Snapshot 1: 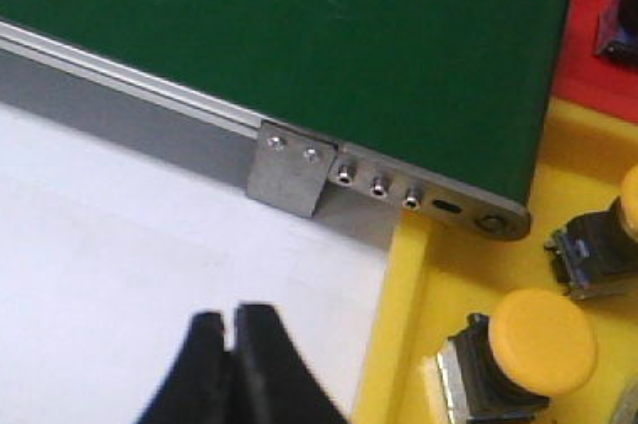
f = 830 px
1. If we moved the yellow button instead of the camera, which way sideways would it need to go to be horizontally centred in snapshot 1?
Left
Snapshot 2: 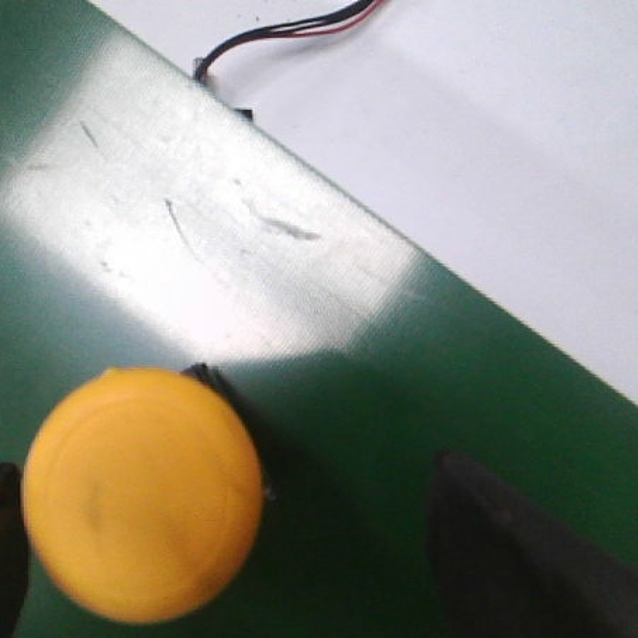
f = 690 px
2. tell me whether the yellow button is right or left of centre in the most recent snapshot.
Left
